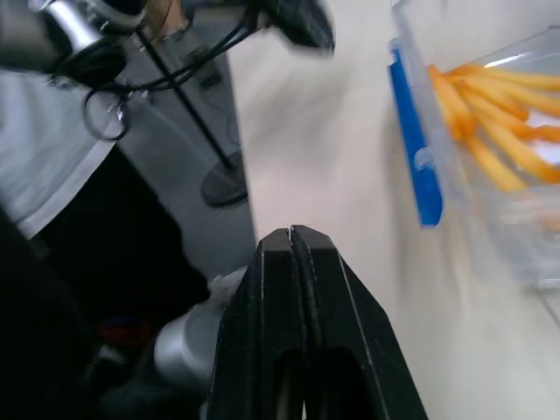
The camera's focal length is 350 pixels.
Query: Seen from the camera, which is farther off, the surface at (176, 374) or the box seen at (491, 131)? Tell me briefly.
Result: The farther one is the surface at (176, 374).
Query: How far away from the viewer does the surface at (281, 144) sit? No need to be exact. Tell me briefly.
Result: The surface at (281, 144) sits about 0.35 metres away.
Query: Which has the lower depth value, the surface at (492, 322) or the surface at (383, 186)? Tell me briefly.
Result: The surface at (492, 322) is closer to the camera.
Query: Estimate how far from the lens the surface at (395, 291) is. No need to be exact. Tell me briefly.
Result: Approximately 0.20 metres.
Query: Can you tell if the surface at (519, 143) is more than 0.1 metres away from the camera? (yes/no)
Result: yes
